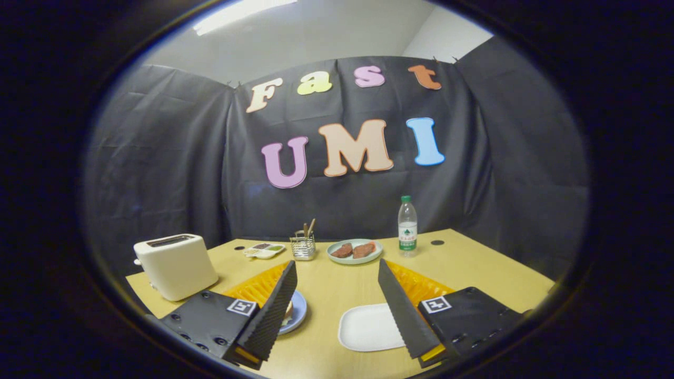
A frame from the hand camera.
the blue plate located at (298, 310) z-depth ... 27 cm
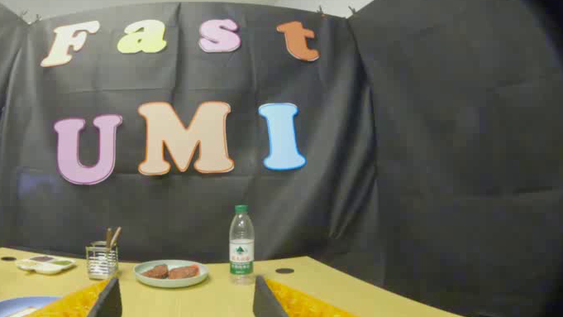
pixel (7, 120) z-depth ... 75 cm
